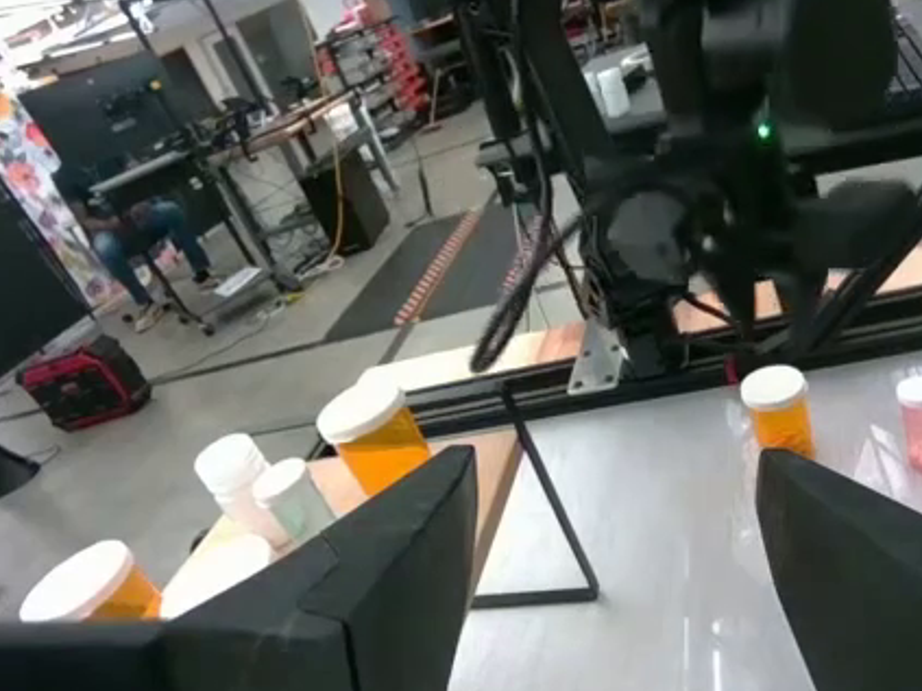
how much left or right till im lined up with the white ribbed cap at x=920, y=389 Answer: Lining my fingers up with the white ribbed cap at x=920, y=389 takes a sideways move of 22.7 cm to the right.
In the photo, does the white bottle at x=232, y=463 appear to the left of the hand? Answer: Yes
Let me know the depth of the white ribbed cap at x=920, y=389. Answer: The depth of the white ribbed cap at x=920, y=389 is 45.8 cm.
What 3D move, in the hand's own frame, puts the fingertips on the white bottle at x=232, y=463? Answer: In the end effector's own frame, reaching the white bottle at x=232, y=463 takes a move of 18.4 cm to the left, 12.8 cm down and 23.5 cm forward.
